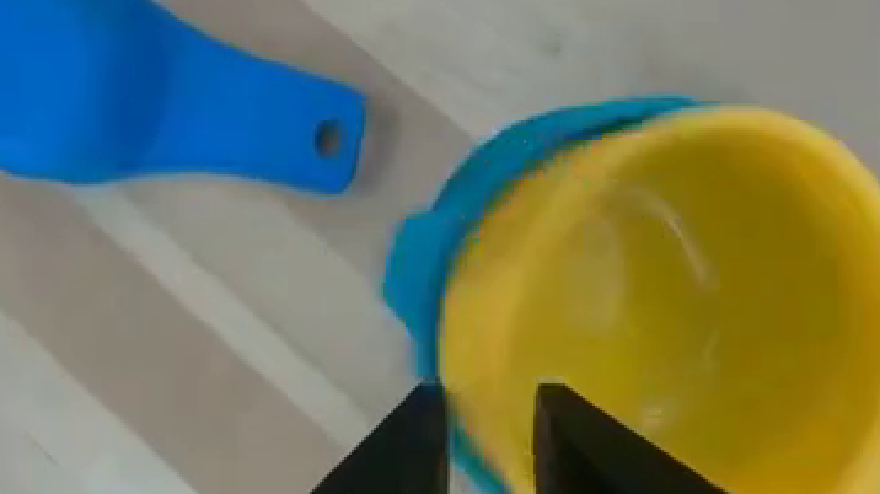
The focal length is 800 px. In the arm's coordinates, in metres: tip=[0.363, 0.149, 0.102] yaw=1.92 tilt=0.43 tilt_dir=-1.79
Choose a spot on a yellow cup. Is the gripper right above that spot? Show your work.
Yellow cup: pixel (701, 305)
Going straight down, the gripper lands at: (600, 304)
Error right in the picture ≈ 0.026 m
Error up in the picture ≈ 0.009 m
Picture right, in the arm's axes = (cos(yaw), sin(yaw)) = (cos(1.92), sin(1.92)) = (-0.342, 0.940)
Picture up, in the arm's axes = (-sin(yaw), cos(yaw)) = (-0.940, -0.342)
Move = error right * picture right + error up * picture up = 0.026 * (-0.342, 0.940) + 0.009 * (-0.940, -0.342) = (-0.017, 0.021) m
Target = tip + move = (0.363, 0.149) + (-0.017, 0.021) = (0.346, 0.170) m
Distance to move = sqrt((-0.017)^2 + 0.021^2) = 0.027 m
Lined up (within 0.02 m)? 0.027 >= 0.02, so no
